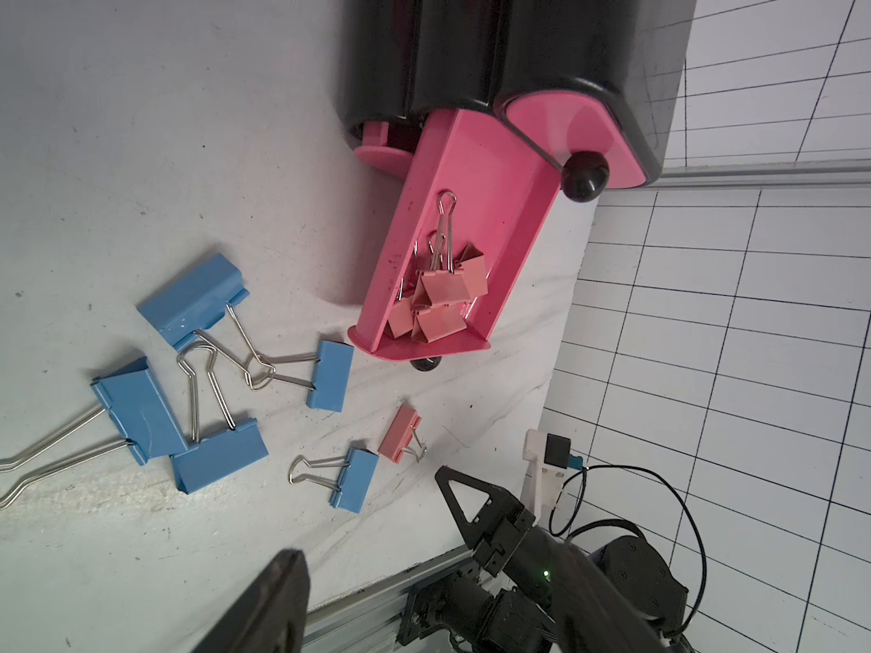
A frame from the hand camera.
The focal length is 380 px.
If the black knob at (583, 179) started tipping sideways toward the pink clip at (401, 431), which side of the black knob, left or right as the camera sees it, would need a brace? left
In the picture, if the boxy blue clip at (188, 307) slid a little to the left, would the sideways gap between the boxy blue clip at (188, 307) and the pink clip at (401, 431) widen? yes
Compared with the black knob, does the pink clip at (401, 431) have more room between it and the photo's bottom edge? no
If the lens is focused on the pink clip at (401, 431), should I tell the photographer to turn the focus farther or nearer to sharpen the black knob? nearer
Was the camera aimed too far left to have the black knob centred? yes
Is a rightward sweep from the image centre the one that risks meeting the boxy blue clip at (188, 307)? no
